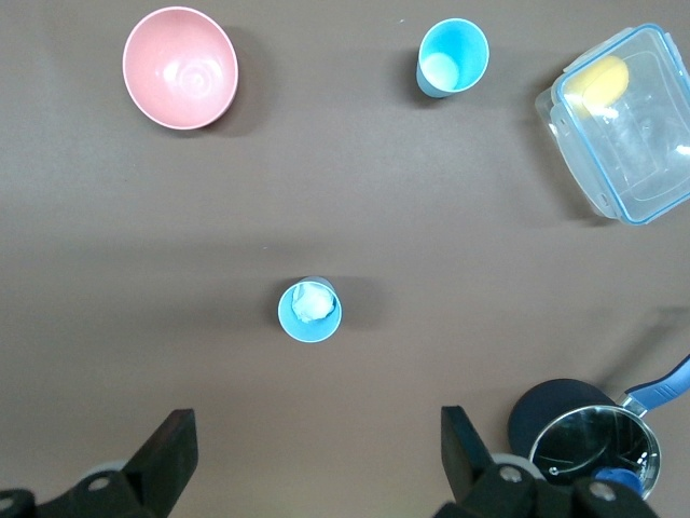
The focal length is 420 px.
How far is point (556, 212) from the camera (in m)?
0.563
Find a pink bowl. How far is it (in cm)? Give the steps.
Pixel: (178, 59)
Edge pixels: (123, 67), (237, 67)
Apparent span = 237 − 123 = 114 px
Actual span ≈ 13.4 cm
Distance from the camera = focal length × actual span ÷ apparent span = 420 × 13.4 ÷ 114 = 49.4 cm
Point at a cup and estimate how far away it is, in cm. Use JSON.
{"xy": [454, 49], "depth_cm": 50.8}
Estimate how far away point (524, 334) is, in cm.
59.5
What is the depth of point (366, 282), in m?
0.582
